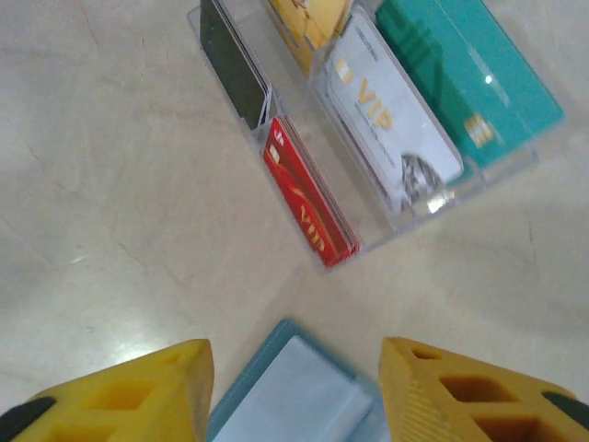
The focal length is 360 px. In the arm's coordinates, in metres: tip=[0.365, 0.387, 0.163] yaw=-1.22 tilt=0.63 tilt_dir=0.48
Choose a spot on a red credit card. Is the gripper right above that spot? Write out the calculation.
Red credit card: pixel (324, 234)
Going straight down, the gripper lands at: (316, 313)
Error right in the image ~ 0.008 m
Error up in the image ~ 0.047 m
Image right, in the arm's axes = (cos(yaw), sin(yaw)) = (cos(-1.22), sin(-1.22)) = (0.344, -0.939)
Image up, in the arm's axes = (-sin(yaw), cos(yaw)) = (0.939, 0.344)
Move = error right * image right + error up * image up = 0.008 * (0.344, -0.939) + 0.047 * (0.939, 0.344) = (0.047, 0.009) m
New position = tip + move = (0.365, 0.387) + (0.047, 0.009) = (0.412, 0.396) m
Distance to move = sqrt(0.047**2 + 0.009**2) = 0.048 m
Lined up (within 0.02 m)? 0.048 >= 0.02, so no
